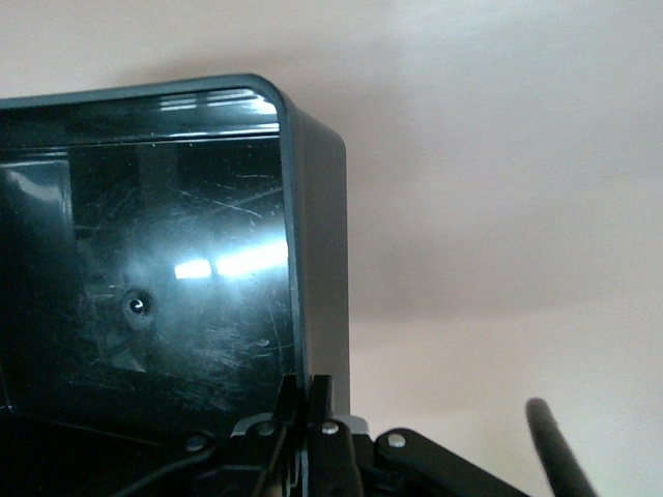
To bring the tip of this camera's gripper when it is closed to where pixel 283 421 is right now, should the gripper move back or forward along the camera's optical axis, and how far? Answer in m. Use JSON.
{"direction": "back", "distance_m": 0.040}

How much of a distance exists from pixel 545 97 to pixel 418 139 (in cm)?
10.7

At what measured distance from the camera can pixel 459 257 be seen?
39.2 cm

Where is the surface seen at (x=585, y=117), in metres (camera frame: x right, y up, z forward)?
(0.209, 0.110, 0.330)

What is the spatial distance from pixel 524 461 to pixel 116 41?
63.3cm

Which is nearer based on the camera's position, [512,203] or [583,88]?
[583,88]

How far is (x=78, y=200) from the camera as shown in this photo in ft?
0.891

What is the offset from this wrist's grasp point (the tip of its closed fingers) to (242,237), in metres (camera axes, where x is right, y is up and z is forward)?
(-0.046, 0.067, 0.084)

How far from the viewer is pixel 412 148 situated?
0.355 metres

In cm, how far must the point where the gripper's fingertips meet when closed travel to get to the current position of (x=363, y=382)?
31.9

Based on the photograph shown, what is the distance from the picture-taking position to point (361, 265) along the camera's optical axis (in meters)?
0.406

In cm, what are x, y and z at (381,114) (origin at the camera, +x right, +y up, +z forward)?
(4.1, 11.7, 34.5)

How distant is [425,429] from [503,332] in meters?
0.159

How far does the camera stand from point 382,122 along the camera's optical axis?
1.142 ft

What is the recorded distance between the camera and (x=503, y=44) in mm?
314

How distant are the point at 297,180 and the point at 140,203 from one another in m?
0.173

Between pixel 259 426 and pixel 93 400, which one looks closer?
pixel 259 426

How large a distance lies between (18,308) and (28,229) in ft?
0.233

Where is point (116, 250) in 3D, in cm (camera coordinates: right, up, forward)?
(-15.0, 0.0, 27.5)

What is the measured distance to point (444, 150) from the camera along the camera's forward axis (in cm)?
35.3

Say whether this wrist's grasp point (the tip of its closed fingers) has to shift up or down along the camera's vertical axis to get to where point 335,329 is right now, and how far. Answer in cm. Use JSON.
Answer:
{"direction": "up", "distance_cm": 2.2}

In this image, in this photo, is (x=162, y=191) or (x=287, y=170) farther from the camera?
(x=162, y=191)

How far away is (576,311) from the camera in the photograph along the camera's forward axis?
0.404 meters

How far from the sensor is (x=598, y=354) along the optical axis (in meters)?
0.422

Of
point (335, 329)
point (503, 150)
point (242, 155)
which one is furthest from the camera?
point (503, 150)

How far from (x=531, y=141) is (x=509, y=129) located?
0.88 inches

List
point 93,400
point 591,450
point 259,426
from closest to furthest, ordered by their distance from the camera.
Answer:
point 259,426 → point 93,400 → point 591,450
